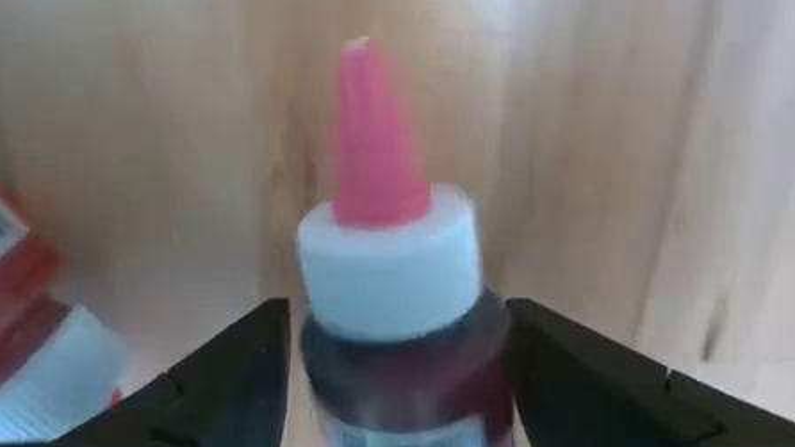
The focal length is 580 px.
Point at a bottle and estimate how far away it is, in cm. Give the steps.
Location: (405, 326)
Edge pixels: (306, 293), (481, 285)
Span in pixels = √((481 - 306)² + (293 - 285)²) = 175 px
Physical span ≈ 2.7 cm
Distance = focal length × physical span / span in pixels = 580 × 2.7 / 175 = 8.9 cm
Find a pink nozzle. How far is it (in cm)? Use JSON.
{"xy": [382, 200], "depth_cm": 8.6}
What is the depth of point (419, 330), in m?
0.085
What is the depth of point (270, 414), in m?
0.088
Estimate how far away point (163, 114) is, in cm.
9.9
